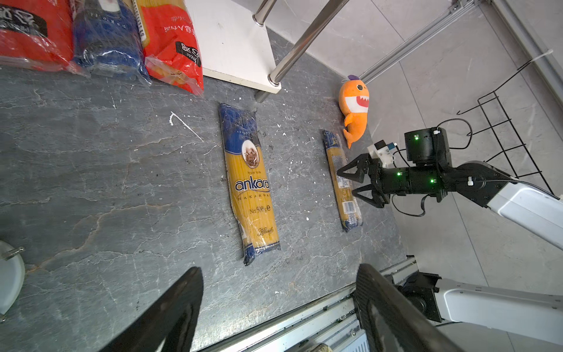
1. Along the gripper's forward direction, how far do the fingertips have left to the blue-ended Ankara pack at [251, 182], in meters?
0.250m
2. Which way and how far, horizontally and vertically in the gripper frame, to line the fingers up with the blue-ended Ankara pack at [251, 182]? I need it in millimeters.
left by 50mm and down by 97mm
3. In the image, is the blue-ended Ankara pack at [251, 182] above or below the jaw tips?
above
